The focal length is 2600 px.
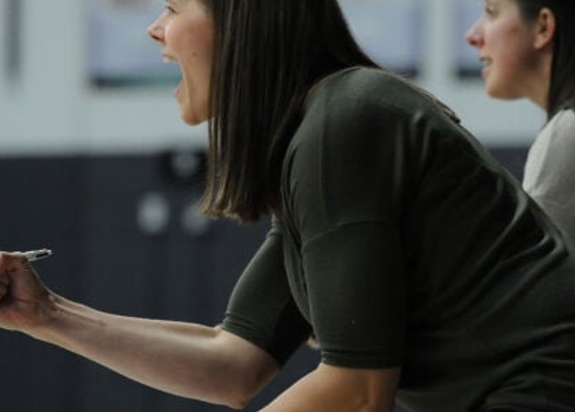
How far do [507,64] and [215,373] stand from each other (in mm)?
1088

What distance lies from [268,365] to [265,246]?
6.7 inches

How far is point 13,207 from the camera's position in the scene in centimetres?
975

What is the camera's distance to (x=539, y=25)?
4307mm

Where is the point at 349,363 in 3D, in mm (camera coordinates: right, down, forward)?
(64, 162, 2666)

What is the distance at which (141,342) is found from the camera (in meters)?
3.53

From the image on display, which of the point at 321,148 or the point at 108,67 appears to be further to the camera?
the point at 108,67

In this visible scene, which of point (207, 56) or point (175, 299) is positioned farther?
point (175, 299)

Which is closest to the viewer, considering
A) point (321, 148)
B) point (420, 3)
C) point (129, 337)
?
point (321, 148)

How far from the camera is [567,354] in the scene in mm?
2713

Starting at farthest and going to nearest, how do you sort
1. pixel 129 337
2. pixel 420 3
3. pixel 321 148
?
1. pixel 420 3
2. pixel 129 337
3. pixel 321 148

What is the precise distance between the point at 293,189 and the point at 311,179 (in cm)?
5

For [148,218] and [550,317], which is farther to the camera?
[148,218]

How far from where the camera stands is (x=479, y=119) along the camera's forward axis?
855 centimetres

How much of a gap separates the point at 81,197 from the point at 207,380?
237 inches

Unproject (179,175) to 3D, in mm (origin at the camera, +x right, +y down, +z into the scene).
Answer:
(-387, -110, 9293)

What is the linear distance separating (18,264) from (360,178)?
0.82 m

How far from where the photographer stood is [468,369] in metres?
2.77

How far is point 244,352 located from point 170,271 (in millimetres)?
5703

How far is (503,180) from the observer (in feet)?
9.32

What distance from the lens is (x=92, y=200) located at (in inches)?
376

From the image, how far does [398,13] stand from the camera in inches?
348

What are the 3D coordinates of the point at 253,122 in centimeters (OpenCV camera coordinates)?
(-4, -9, 293)
